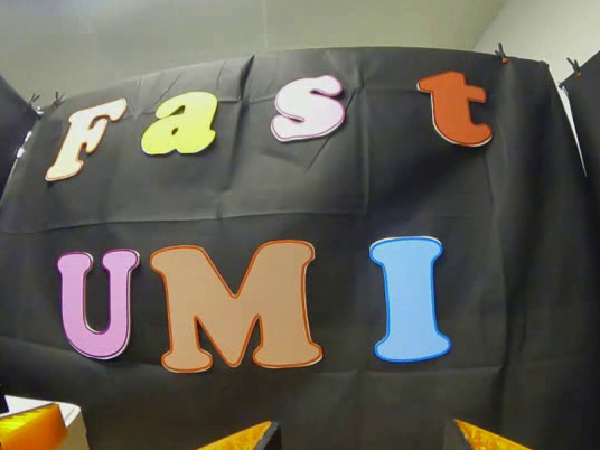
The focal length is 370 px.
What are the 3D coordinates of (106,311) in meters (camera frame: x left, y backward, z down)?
(0.456, -0.751, 0.199)

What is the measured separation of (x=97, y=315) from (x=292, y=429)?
0.532 metres

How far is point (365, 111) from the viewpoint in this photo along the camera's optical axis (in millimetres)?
834

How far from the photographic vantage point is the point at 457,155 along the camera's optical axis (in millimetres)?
755

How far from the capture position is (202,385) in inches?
26.07

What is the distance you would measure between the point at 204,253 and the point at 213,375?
0.281 metres

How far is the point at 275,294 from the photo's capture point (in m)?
0.689

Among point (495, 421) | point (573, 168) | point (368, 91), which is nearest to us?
point (495, 421)

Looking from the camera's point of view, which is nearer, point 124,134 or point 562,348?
point 562,348

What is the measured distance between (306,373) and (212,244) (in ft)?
1.147

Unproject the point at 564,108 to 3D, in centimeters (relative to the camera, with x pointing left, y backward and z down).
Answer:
(-69.2, -78.4, -41.4)

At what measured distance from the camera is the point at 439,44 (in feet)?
6.359

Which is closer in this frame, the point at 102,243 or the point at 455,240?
the point at 455,240

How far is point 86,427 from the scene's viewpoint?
2.233 ft

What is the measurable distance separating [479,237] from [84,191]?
3.140ft

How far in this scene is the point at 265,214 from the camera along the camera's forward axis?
0.754 meters

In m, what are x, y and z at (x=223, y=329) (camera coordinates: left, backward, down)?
(0.155, -0.687, 0.224)

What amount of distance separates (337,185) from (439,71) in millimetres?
501

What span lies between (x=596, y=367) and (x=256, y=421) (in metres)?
0.716

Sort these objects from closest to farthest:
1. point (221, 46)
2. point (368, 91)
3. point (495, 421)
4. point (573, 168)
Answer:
point (495, 421), point (573, 168), point (368, 91), point (221, 46)

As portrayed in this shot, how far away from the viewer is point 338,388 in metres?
0.612

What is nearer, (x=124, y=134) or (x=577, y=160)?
(x=577, y=160)

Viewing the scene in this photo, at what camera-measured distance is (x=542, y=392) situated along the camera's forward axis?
526 millimetres
